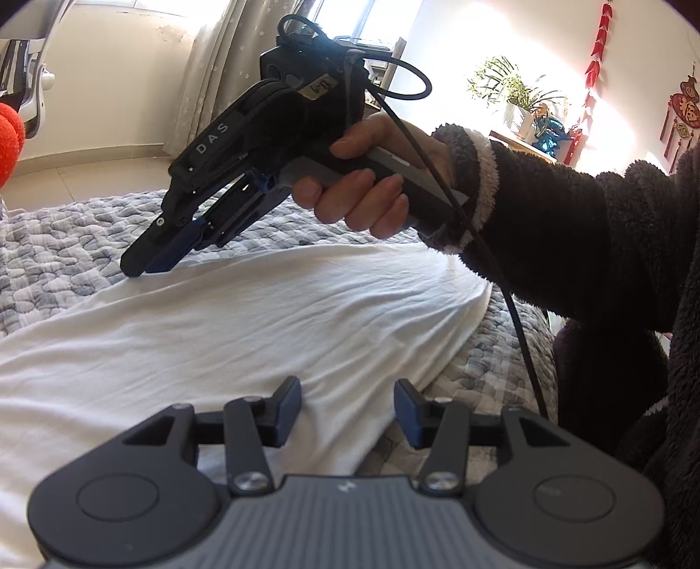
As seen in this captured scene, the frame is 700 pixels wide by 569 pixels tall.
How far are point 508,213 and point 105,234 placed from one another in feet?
1.113

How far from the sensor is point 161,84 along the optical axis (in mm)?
1547

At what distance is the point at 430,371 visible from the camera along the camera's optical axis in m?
0.216

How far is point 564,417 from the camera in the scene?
286 mm

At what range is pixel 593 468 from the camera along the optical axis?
5.1cm

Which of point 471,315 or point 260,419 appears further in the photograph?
point 471,315

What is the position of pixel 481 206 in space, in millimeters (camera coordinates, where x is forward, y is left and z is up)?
(219, -100, 76)

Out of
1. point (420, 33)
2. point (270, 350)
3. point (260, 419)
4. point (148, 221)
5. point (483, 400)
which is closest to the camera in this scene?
point (260, 419)

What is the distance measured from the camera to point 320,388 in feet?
0.559

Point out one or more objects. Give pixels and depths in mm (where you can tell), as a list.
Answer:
- dark fleece sleeve (569, 245): 222 mm
- white cotton garment (245, 333): 187 mm
- black cable (495, 263)

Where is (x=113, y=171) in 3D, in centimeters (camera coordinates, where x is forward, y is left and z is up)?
(142.4, 135.4, 80.0)

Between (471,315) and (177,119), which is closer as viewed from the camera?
(471,315)

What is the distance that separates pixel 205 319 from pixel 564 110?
83.06 inches

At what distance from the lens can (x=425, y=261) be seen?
1.287 ft

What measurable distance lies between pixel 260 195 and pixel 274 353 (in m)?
0.119

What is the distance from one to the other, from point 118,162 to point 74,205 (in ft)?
6.387

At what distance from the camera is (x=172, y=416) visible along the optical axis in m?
0.080

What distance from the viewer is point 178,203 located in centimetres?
16.2
